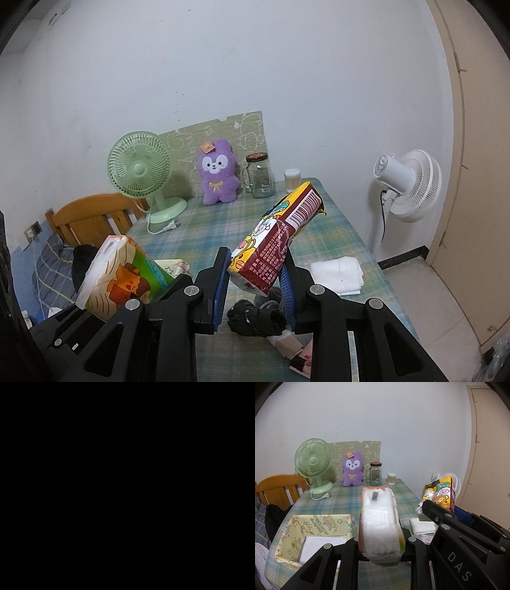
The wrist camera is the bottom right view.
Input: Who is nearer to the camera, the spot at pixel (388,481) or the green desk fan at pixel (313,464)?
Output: The green desk fan at pixel (313,464)
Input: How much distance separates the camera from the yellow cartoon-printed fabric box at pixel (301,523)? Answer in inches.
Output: 8.6in
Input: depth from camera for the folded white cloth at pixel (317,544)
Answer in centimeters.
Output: 22.7cm
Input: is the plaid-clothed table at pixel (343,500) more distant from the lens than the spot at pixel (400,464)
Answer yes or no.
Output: No
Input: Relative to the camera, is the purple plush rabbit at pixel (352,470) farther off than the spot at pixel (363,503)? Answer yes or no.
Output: Yes
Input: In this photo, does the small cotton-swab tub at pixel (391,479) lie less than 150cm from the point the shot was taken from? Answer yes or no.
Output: Yes
